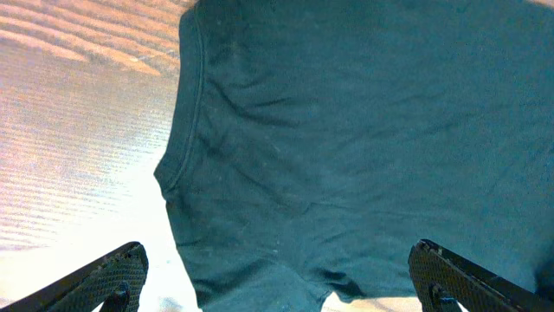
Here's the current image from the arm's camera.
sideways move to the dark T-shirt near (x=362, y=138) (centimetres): right 9
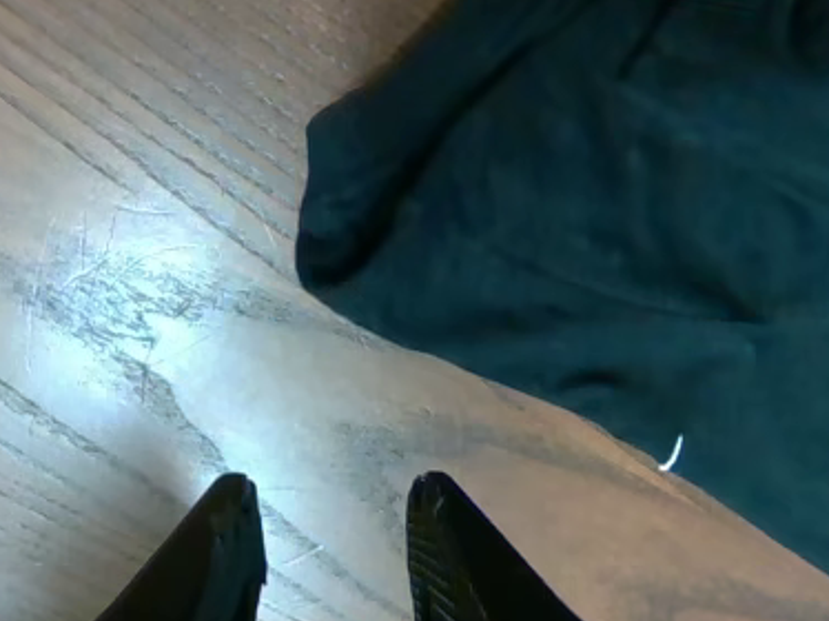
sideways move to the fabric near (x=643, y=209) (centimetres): right 9
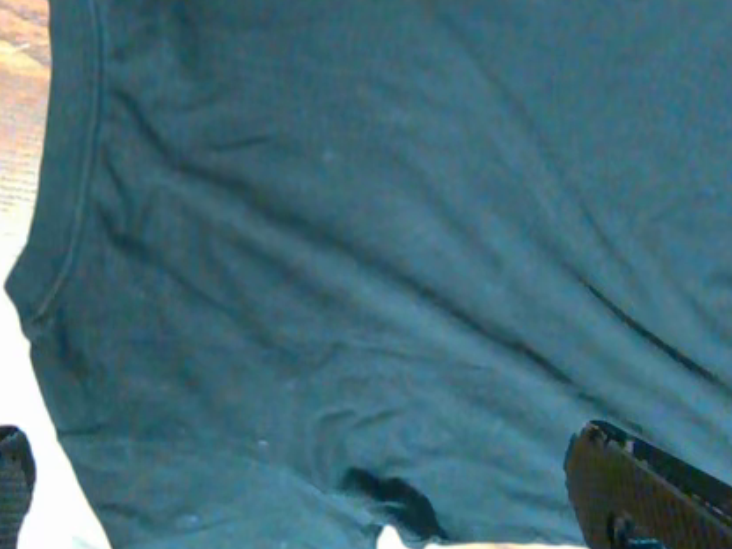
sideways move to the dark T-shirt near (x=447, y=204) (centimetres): right 8
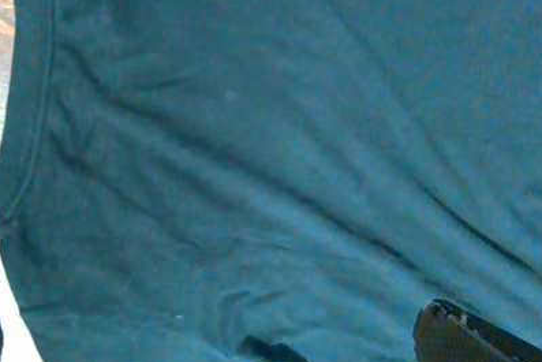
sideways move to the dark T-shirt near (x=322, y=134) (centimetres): right 8
